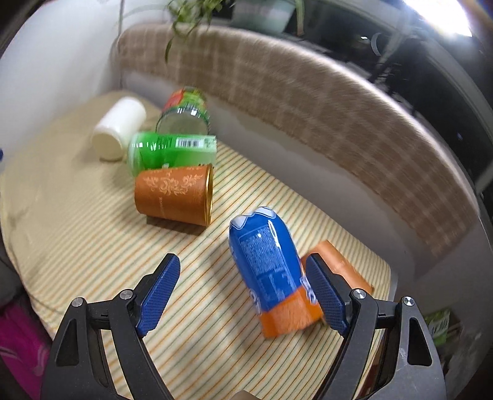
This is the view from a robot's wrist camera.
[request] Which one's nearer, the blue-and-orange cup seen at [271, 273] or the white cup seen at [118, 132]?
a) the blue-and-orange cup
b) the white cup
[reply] a
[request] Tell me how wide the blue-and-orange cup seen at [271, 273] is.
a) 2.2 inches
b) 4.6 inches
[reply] a
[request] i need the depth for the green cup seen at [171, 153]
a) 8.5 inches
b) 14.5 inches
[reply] a
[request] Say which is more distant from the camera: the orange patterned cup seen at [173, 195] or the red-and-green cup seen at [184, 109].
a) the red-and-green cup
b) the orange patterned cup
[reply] a
